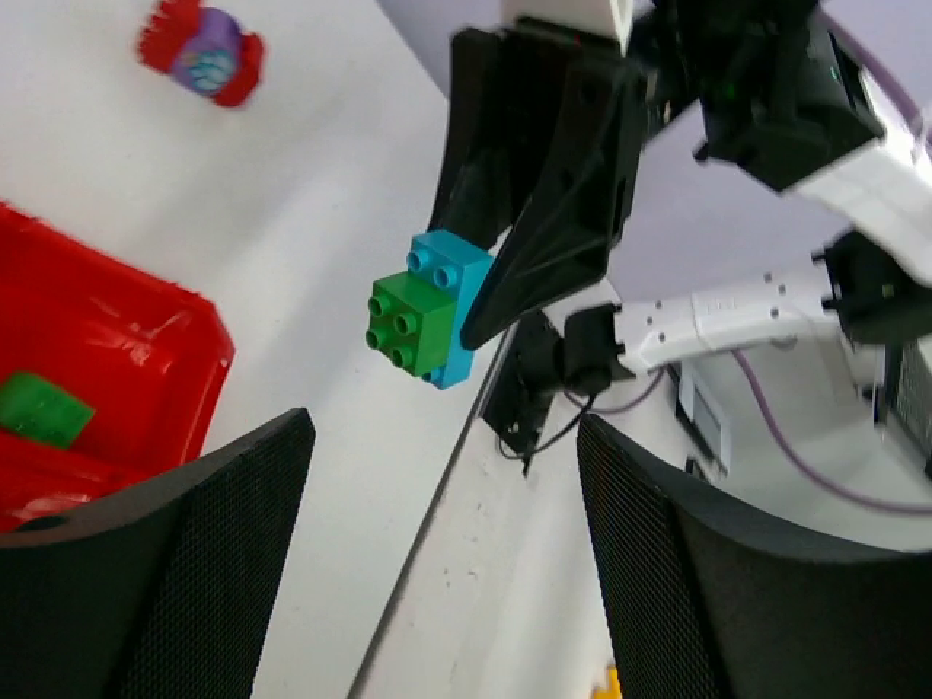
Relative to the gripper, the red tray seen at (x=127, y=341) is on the left.
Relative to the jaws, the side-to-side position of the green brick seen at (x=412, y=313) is 1.5 centimeters to the left.
